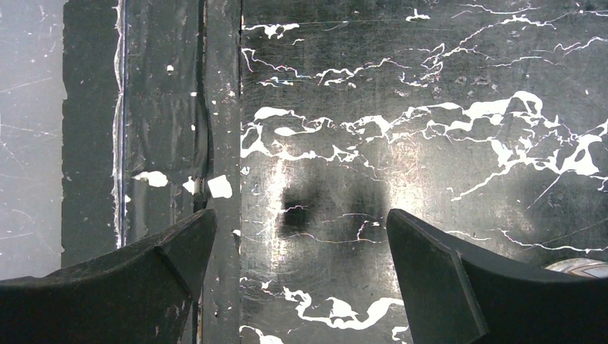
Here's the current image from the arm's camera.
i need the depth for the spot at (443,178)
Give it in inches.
8.7 in
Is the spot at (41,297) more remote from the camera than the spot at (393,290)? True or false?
False
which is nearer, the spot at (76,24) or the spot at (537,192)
The spot at (537,192)
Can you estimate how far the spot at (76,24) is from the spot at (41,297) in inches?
11.6 in
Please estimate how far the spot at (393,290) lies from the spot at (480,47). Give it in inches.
7.3 in
